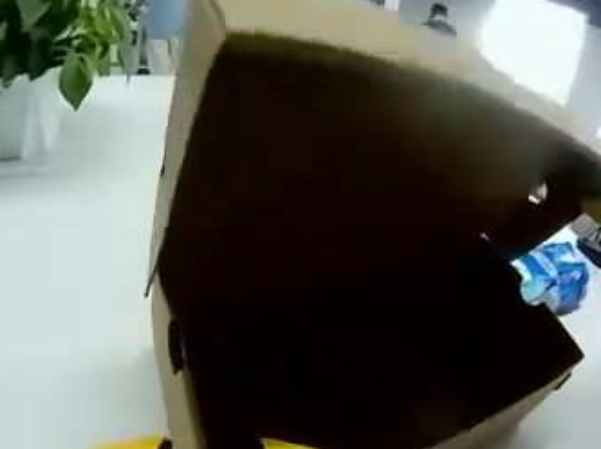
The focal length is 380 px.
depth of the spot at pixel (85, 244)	12.5 inches
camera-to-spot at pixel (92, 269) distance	11.5 inches
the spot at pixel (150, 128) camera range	23.5 inches
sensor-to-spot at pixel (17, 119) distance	15.5 inches
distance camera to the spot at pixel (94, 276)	11.3 inches
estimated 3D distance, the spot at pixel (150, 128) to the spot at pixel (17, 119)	9.3 inches
